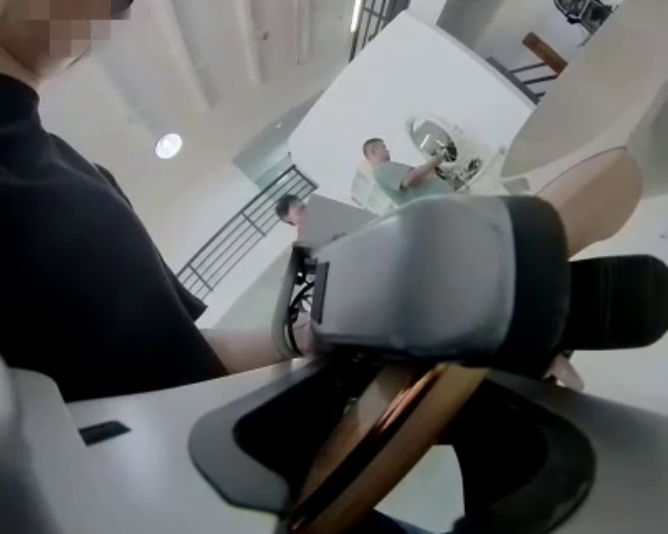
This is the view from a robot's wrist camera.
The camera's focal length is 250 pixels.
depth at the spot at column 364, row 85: 2.18 m
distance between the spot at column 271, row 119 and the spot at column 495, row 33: 5.28 m
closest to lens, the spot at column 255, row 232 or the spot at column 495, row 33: the spot at column 495, row 33
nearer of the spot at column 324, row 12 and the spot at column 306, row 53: the spot at column 324, row 12
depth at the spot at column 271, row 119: 5.79 m
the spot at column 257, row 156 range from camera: 5.78 m
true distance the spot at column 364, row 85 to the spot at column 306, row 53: 5.35 m
